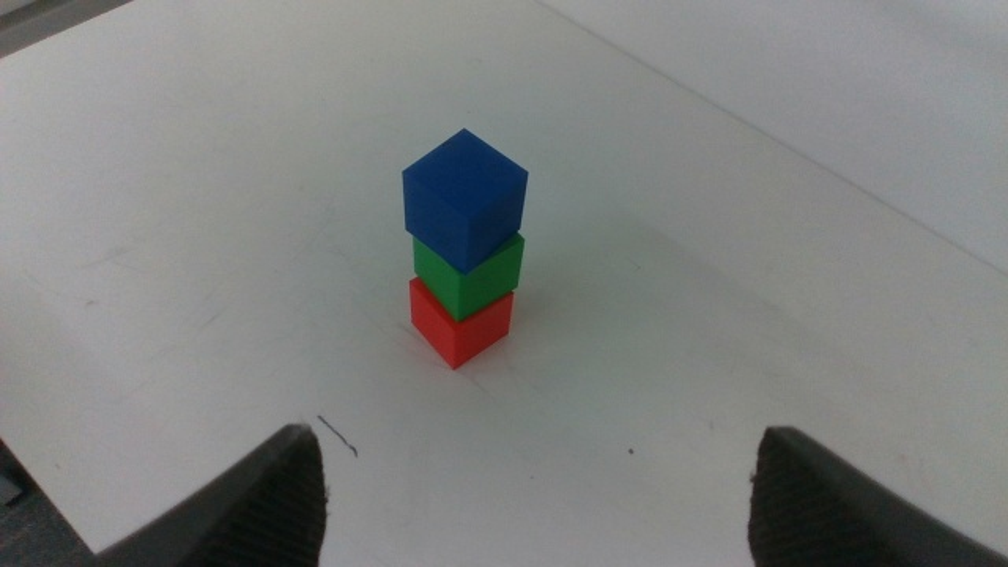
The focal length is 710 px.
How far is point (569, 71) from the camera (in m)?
0.67
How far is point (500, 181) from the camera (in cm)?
38.6
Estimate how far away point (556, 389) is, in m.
0.49
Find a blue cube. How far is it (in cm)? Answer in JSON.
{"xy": [463, 181], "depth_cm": 38.3}
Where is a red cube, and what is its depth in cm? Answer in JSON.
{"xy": [460, 339], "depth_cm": 46.9}
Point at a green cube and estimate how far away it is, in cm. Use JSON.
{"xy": [466, 292], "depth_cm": 43.0}
